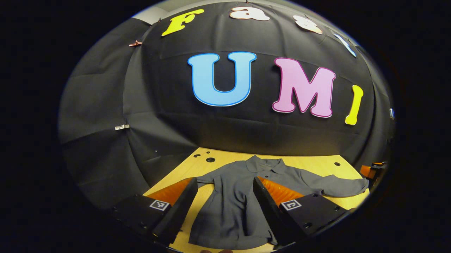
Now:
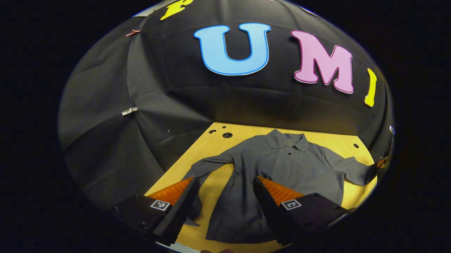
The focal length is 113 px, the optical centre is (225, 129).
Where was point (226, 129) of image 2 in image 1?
[210, 154]
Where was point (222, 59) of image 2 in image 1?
[209, 90]
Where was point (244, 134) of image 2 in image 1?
[226, 159]
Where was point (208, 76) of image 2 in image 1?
[196, 104]
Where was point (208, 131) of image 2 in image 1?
[193, 155]
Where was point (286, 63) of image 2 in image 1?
[266, 94]
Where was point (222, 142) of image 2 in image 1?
[205, 165]
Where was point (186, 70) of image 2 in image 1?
[177, 97]
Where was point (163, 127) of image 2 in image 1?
[151, 147]
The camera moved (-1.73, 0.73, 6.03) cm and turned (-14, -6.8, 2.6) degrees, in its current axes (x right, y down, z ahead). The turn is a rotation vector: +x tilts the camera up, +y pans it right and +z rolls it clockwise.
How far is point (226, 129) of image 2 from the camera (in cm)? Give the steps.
In image 1: (210, 154)
Lens distortion: too large to triangulate
Depth by eye ~ 63.1 cm
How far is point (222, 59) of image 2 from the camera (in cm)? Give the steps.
In image 1: (209, 90)
Lens distortion: too large to triangulate
Depth by eye ~ 39.2 cm
